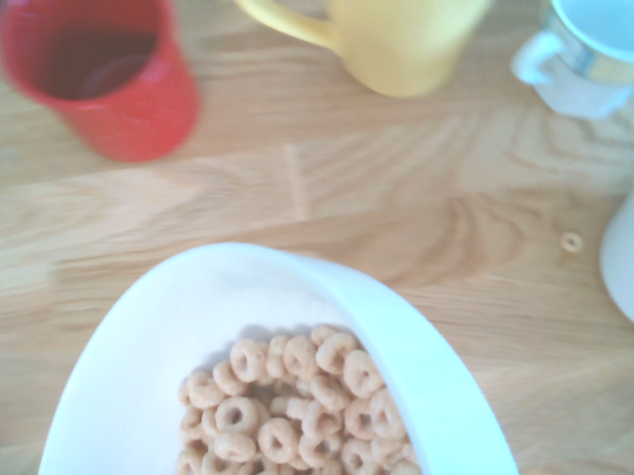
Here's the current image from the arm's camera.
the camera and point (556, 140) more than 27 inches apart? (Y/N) N
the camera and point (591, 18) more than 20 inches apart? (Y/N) N
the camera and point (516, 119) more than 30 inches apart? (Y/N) N
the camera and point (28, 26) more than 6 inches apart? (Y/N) Y
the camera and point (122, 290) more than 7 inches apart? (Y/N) Y
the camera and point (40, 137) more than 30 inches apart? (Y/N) N
